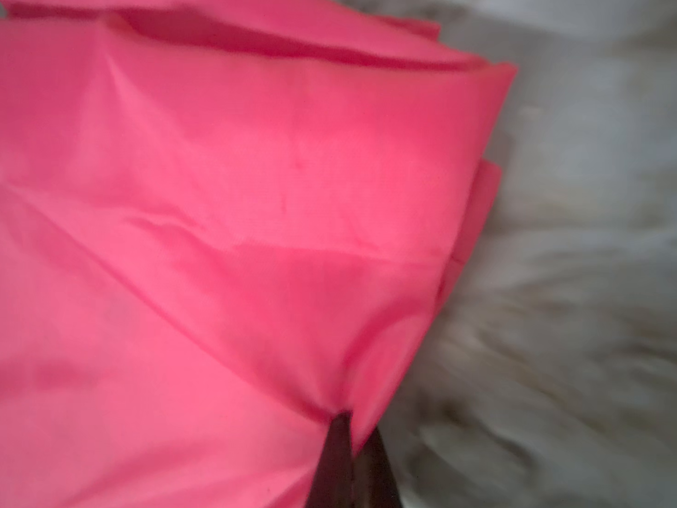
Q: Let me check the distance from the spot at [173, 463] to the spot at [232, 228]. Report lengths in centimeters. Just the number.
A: 7.7
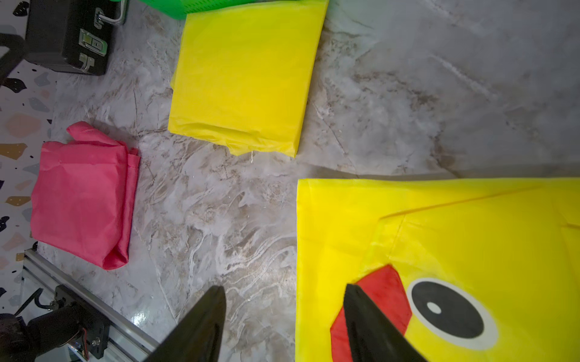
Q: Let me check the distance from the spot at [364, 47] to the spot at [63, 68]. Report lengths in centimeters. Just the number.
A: 60.4
